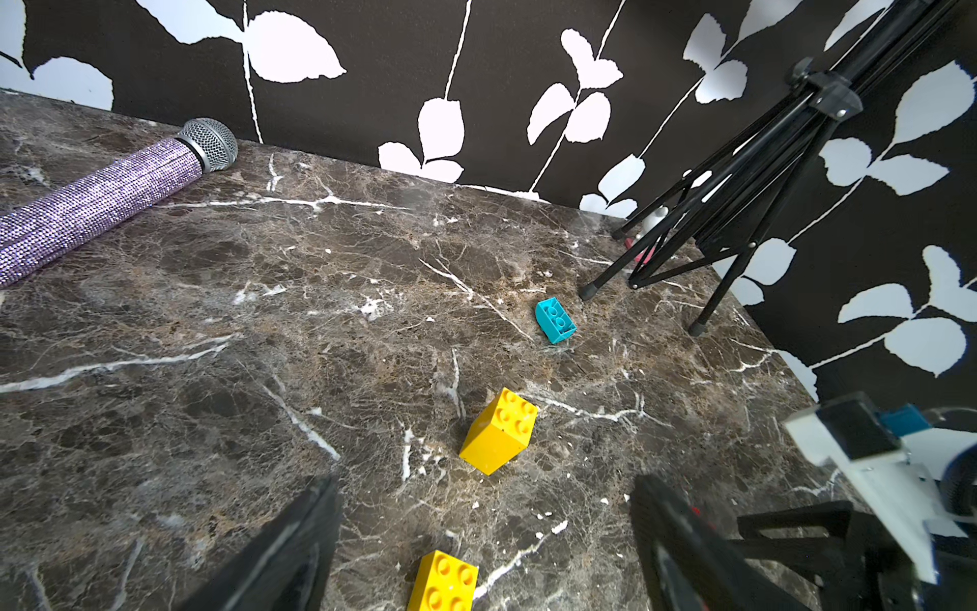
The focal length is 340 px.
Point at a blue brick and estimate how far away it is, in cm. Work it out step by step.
Position in the image: (554, 321)
Edge pixels: (542, 301), (566, 338)
Apparent span = √((566 - 542)² + (338 - 301)²) = 44 px
Physical span ≈ 5.2 cm
Depth = focal length · physical span / apparent span = 340 · 5.2 / 44 = 40.2 cm
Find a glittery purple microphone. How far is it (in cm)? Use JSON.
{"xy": [201, 147], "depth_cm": 35.4}
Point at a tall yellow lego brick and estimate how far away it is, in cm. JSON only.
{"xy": [500, 431], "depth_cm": 24.8}
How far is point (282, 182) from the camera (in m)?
0.420
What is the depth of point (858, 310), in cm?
58.7
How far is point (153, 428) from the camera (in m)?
0.237
